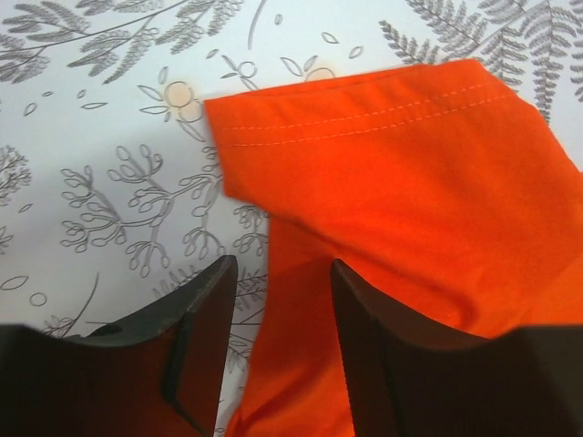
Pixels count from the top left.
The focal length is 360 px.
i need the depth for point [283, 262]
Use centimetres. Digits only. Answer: 15.3
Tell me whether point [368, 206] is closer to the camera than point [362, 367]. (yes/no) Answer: No.
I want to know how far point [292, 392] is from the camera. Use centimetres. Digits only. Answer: 15.6
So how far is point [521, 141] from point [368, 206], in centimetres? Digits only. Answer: 6.7
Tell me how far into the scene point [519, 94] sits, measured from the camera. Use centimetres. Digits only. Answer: 15.7
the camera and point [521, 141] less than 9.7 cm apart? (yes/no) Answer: No.
